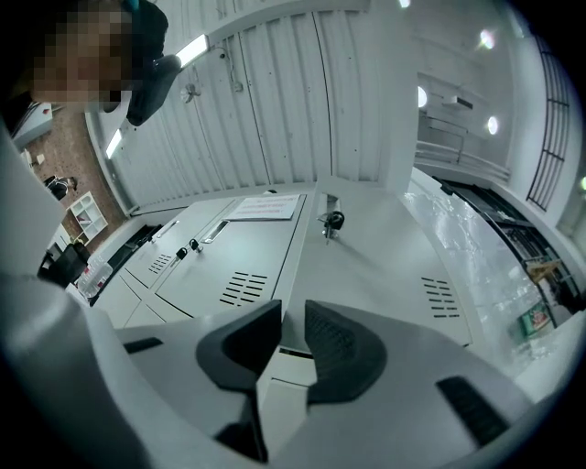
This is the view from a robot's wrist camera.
Question: For the surface at (255, 174) and the surface at (222, 258), whose distance to the camera is larger? Reply in plain English.
Answer: The surface at (255, 174), it's more distant.

Question: Q: distance between the surface at (255, 174) and the surface at (255, 234)? Use feet. Reply in plain English.
Answer: That's roughly 4.9 feet.

Question: Please identify which of the surface at (268, 183) and the surface at (380, 181) is nearest the camera. Reply in plain English.
Answer: Going with the surface at (380, 181).

Question: Which is more close to camera, the surface at (219, 133) or the surface at (209, 157)? Reply in plain English.
Answer: I'd say the surface at (219, 133).

